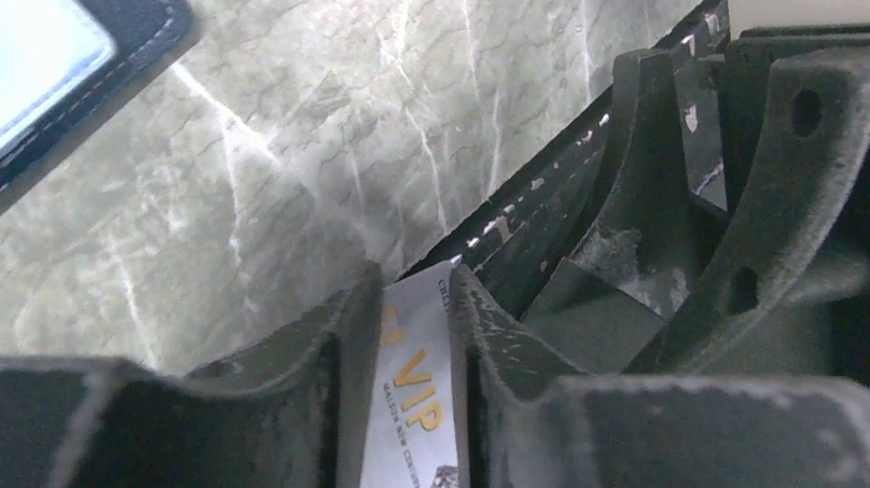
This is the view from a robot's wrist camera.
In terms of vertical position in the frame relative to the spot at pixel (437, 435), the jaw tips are further up.
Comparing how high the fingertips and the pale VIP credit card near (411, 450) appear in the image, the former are higher.
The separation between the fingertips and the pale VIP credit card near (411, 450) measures 5.9 cm.
